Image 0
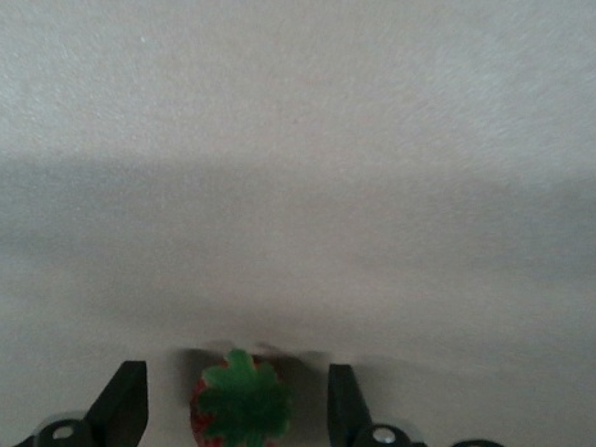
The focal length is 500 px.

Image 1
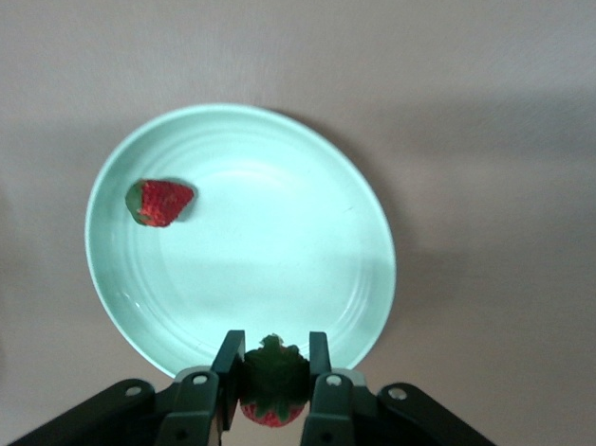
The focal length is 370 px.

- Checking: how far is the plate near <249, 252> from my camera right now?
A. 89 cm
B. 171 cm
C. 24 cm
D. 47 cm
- C.
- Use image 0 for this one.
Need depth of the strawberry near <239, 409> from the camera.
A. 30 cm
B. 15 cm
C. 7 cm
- B.
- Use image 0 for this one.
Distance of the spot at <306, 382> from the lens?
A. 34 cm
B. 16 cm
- B.
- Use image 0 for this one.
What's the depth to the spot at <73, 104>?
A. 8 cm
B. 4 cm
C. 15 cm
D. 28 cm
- C.
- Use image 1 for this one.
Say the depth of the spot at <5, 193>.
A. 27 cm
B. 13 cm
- A.
